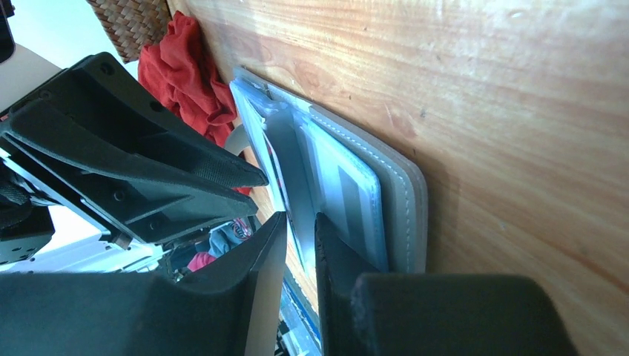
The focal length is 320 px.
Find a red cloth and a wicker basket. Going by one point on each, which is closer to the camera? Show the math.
Red cloth: at (177, 72), depth ≈ 28.4 cm
Wicker basket: at (134, 18), depth ≈ 37.8 cm
Compare the depths: 28.4 < 37.8
Closer: red cloth
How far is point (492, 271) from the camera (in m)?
0.068
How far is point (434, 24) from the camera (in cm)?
5.6
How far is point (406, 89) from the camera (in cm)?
7.0
